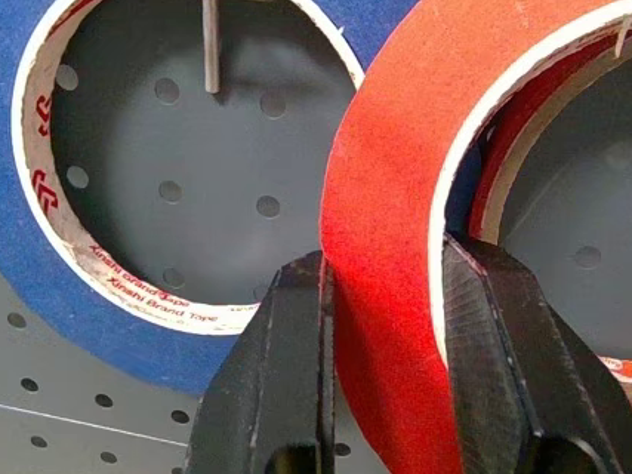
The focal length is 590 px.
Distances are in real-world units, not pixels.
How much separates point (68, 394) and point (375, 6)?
0.444 feet

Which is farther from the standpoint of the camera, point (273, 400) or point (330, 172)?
point (330, 172)

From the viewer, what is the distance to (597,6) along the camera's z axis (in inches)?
3.17

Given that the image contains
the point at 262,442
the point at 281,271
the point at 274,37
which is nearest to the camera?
the point at 262,442

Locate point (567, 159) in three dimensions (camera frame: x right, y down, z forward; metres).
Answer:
(0.049, -0.015, 0.111)

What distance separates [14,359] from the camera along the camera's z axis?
0.543 ft

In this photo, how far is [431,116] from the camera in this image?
8.8 cm

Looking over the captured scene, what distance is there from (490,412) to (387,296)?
27 millimetres

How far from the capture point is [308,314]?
7.4 cm

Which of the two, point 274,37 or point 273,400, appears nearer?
point 273,400

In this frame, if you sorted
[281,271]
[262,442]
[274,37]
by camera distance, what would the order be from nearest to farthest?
[262,442]
[281,271]
[274,37]

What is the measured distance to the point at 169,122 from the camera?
12.2 centimetres

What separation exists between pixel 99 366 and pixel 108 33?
0.291ft

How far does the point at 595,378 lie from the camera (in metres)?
0.066

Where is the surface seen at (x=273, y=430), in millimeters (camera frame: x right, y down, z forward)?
(-5, 20, 62)

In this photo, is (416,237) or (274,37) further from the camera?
(274,37)

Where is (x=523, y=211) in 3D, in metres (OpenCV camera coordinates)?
(0.042, -0.005, 0.116)

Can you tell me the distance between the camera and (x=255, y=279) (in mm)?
135

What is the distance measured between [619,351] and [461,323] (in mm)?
65

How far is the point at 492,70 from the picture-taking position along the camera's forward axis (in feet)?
0.279

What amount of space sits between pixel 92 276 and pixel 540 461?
10.5 cm

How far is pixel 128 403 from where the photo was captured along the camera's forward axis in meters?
0.164

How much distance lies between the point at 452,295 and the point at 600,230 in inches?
1.90
